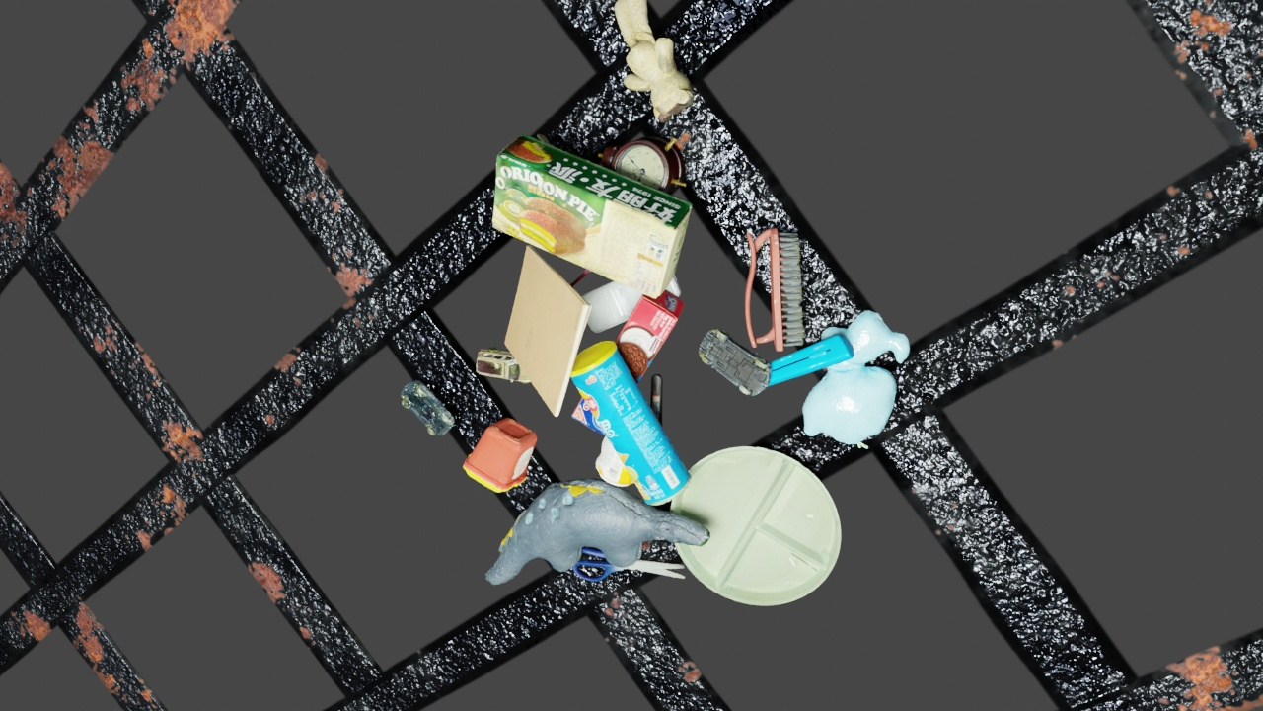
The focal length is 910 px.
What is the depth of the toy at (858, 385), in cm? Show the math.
Edge pixels: (874, 311), (839, 442)
Physical span across the view ≈ 16.5 cm
Span in the image = √((874 - 839)² + (442 - 311)²) = 136 px
Distance = focal length · physical span / span in the image = 910 · 16.5 / 136 = 110.4 cm
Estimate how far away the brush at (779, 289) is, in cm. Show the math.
Edge pixels: (772, 228), (776, 351)
Physical span across the view ≈ 15.0 cm
Span in the image = √((776 - 772)² + (351 - 228)²) = 123 px
Distance = focal length · physical span / span in the image = 910 · 15.0 / 123 = 111.0 cm
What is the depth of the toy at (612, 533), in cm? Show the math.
Edge pixels: (498, 555), (709, 531)
Physical span across the view ≈ 29.5 cm
Span in the image = √((709 - 498)² + (555 - 531)²) = 212 px
Distance = focal length · physical span / span in the image = 910 · 29.5 / 212 = 126.6 cm
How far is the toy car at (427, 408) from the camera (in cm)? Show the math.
Edge pixels: (404, 385), (449, 431)
Physical span across the view ≈ 9.3 cm
Span in the image = √((449 - 404)² + (431 - 385)²) = 64 px
Distance = focal length · physical span / span in the image = 910 · 9.3 / 64 = 132.2 cm
